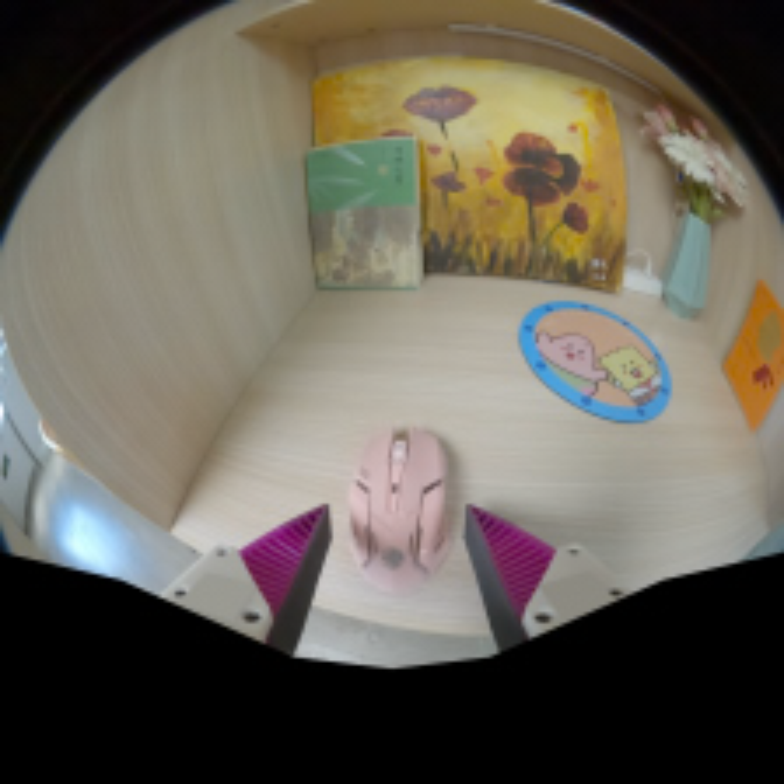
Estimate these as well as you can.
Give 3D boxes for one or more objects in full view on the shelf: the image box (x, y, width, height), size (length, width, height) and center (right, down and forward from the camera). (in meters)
- pink computer mouse: [350, 427, 98, 168]; [0.118, 0.061, 0.040]; [0.005, 0.076, 0.198] m

